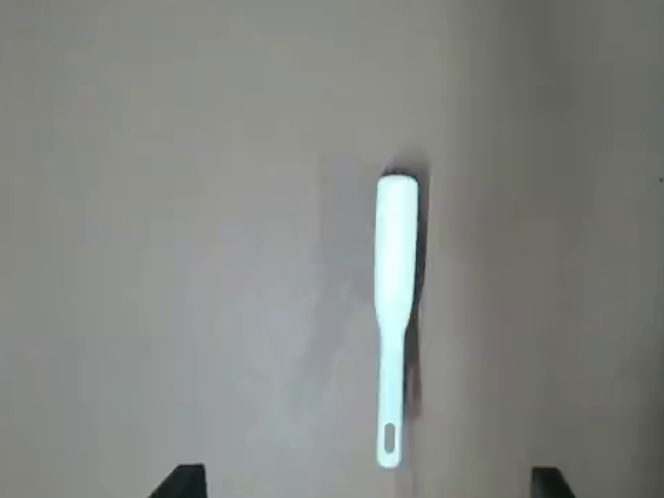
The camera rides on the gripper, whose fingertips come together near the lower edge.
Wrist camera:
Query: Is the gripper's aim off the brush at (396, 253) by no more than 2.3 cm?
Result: No.
